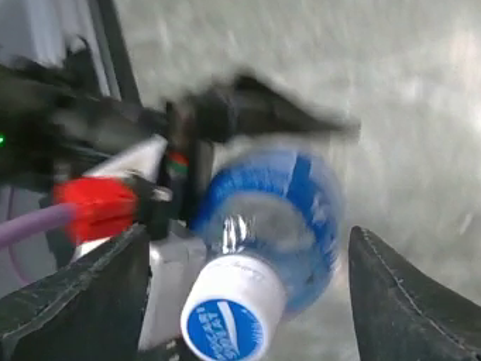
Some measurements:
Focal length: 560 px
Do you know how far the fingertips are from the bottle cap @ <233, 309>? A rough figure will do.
About 4cm.
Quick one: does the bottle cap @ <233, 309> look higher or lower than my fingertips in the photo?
Lower.
